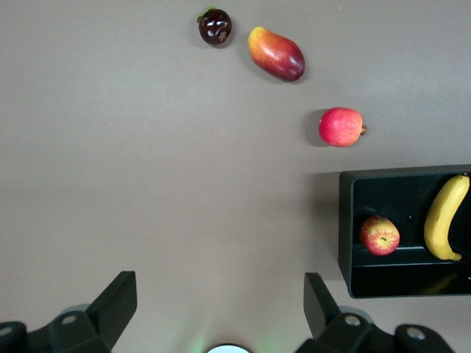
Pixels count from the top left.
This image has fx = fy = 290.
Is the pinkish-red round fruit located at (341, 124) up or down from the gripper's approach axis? up
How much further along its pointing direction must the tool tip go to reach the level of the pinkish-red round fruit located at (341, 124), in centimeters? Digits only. 36.1
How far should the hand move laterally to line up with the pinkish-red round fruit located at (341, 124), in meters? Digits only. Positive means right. 0.195
